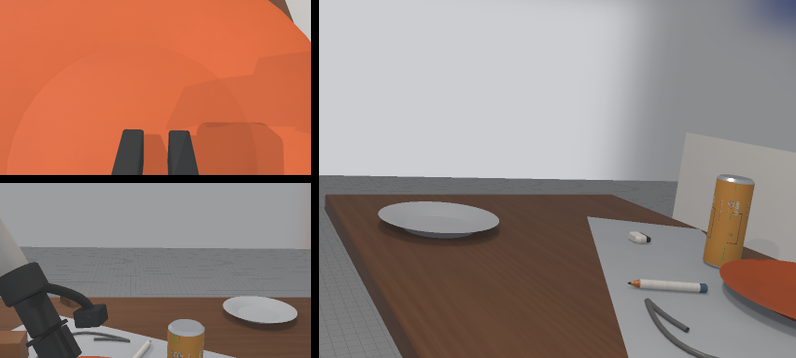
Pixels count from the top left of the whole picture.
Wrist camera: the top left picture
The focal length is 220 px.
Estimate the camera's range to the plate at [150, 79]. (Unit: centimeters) 13.6 cm.
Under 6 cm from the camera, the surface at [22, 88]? No.
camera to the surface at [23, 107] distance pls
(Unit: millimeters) 127 mm.
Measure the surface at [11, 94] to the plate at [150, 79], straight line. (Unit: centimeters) 7.8 cm.
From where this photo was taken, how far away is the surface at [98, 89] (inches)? 5.2 in.
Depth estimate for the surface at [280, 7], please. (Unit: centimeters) 15.6 cm.
